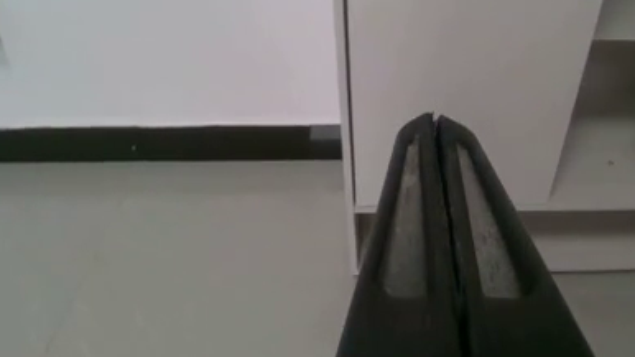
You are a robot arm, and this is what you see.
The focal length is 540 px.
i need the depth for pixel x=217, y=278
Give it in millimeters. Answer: 691mm
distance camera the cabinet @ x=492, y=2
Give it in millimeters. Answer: 422mm
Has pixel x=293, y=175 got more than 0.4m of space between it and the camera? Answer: yep
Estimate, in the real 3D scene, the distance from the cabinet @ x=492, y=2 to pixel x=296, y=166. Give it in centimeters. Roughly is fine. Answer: 44cm
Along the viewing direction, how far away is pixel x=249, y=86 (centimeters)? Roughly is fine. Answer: 76cm
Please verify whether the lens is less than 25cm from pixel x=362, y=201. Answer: nope
